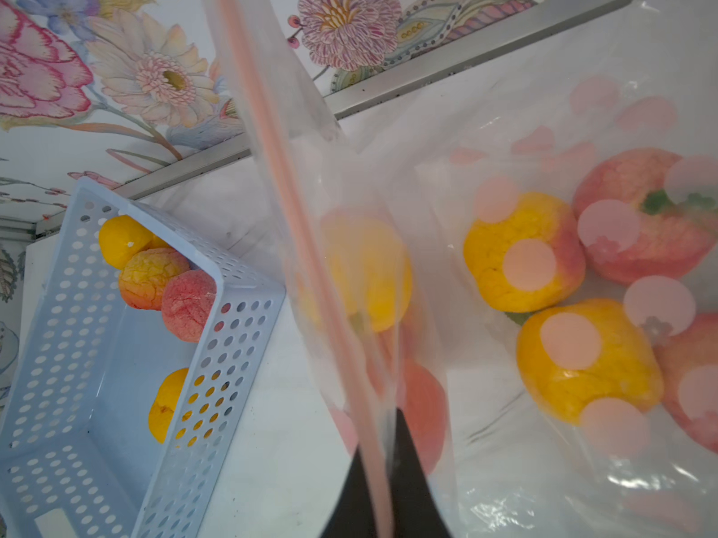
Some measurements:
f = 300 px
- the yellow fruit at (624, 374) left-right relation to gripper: right
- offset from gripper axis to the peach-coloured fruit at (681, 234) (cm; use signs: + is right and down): (+13.3, -3.7)
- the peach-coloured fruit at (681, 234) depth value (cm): 13.4
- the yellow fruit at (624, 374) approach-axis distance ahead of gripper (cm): 3.7
